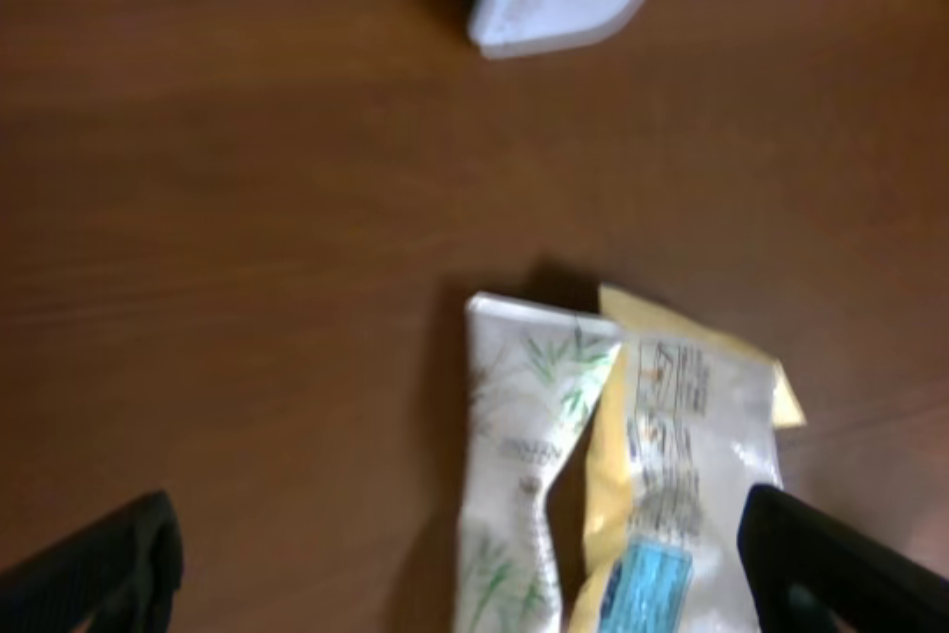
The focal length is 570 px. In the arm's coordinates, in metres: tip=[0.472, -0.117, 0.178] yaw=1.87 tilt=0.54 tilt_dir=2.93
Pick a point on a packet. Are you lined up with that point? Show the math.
Packet: at (542, 349)
Spot straight below the gripper: (351, 388)
Gap right in the picture ≈ 0.088 m
Gap up in the picture ≈ 0.021 m
Picture right, in the arm's axes = (cos(yaw), sin(yaw)) = (cos(1.87), sin(1.87)) = (-0.295, 0.956)
Picture up, in the arm's axes = (-sin(yaw), cos(yaw)) = (-0.956, -0.295)
Move = gap right × picture right + gap up × picture up = 0.088 × (-0.295, 0.956) + 0.021 × (-0.956, -0.295) = (-0.046, 0.078) m
Target = tip + move = (0.472, -0.117) + (-0.046, 0.078) = (0.426, -0.039) m
Length of the move = √((-0.046)² + 0.078²) = 0.091 m
Lined up (within 0.02 m)? 0.091 ≥ 0.02, so no
